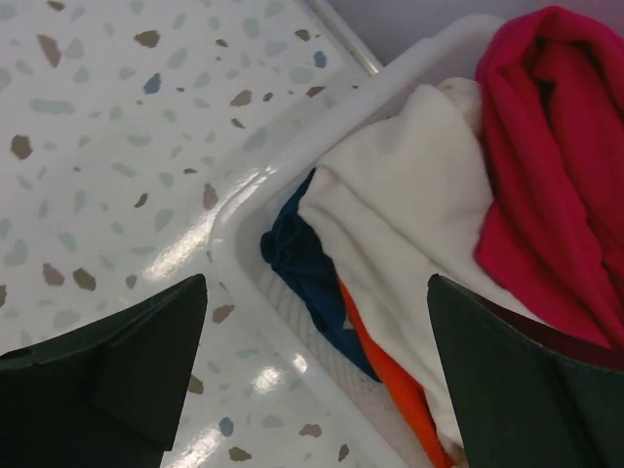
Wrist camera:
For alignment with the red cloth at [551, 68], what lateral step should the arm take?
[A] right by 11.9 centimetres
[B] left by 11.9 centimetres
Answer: A
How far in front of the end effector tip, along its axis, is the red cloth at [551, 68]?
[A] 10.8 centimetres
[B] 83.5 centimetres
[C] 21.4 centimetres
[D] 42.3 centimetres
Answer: A
